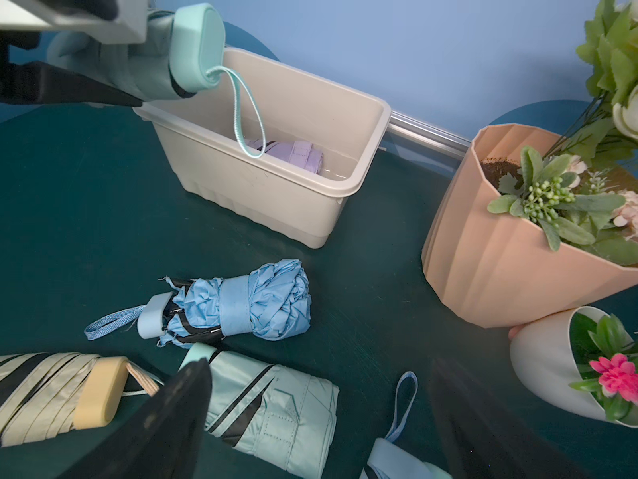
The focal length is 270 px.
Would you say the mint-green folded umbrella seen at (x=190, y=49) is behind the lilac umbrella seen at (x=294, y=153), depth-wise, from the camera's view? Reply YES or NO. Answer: NO
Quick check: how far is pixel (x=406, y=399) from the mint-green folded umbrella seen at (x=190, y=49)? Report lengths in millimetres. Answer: 372 millimetres
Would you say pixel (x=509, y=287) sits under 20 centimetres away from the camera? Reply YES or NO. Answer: NO
